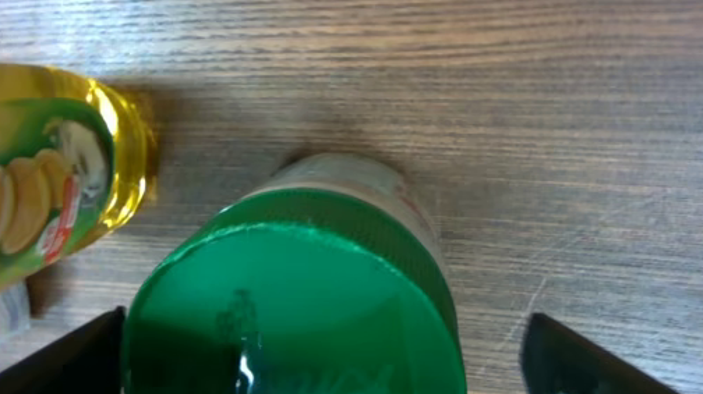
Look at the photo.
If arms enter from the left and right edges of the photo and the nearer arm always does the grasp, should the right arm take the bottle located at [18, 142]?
no
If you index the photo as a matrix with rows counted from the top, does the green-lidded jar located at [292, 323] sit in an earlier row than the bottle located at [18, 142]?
no
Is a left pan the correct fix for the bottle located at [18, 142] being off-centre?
yes
